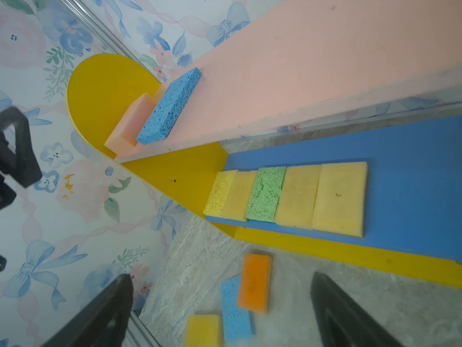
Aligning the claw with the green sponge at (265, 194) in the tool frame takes 10 cm to the right and 16 cm down.
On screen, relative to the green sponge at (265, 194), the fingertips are lower.
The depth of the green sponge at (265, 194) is 44 cm.
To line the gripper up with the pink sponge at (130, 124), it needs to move 15 cm to the left.
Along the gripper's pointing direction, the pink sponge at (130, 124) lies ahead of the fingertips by 29 cm.
